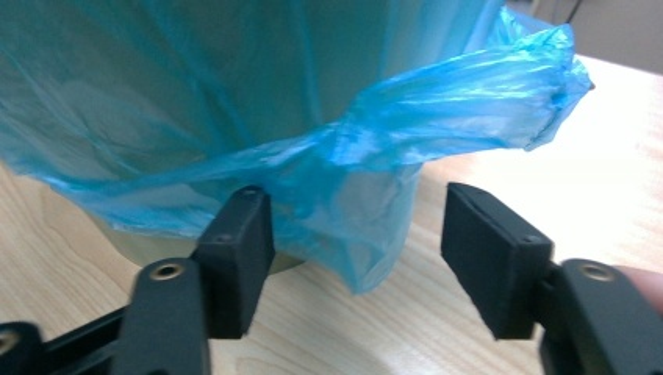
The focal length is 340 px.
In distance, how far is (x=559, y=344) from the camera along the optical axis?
0.065m

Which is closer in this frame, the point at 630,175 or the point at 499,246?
the point at 499,246

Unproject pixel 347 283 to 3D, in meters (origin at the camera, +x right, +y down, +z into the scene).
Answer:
(0.008, 0.045, 0.157)

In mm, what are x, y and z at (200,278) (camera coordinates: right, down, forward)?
(-25, 18, 65)

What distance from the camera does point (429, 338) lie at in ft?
0.473

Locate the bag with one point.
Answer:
(368, 227)

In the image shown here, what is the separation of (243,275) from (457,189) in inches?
2.41

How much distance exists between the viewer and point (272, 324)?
146 mm

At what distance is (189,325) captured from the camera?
0.053 metres

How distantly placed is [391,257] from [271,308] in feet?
0.197

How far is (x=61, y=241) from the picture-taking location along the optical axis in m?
0.171

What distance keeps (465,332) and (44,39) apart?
175mm

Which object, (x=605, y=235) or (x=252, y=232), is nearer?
(x=252, y=232)

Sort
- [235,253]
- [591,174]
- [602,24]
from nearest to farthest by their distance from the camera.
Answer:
[235,253] → [591,174] → [602,24]

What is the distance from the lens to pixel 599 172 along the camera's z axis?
23.5 cm

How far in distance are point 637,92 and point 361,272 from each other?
1.186 feet

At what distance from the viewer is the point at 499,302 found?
0.075 m

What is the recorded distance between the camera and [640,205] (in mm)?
212
